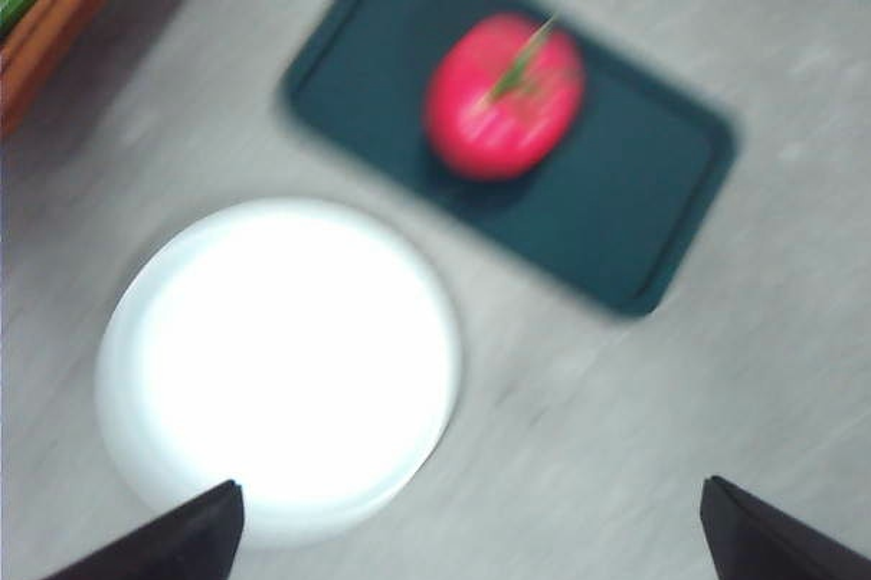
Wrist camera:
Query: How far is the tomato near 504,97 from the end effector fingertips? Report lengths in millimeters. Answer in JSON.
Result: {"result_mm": 270}
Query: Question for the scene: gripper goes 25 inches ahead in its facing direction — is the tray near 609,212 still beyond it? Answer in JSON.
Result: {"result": false}
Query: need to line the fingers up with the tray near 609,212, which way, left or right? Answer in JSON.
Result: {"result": "right"}
